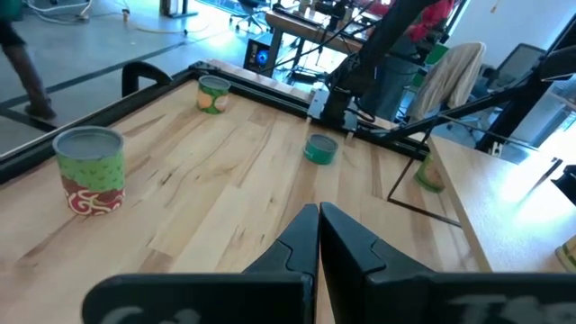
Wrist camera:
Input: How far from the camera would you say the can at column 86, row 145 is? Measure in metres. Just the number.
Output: 0.324
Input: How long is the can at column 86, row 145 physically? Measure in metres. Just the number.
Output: 0.103
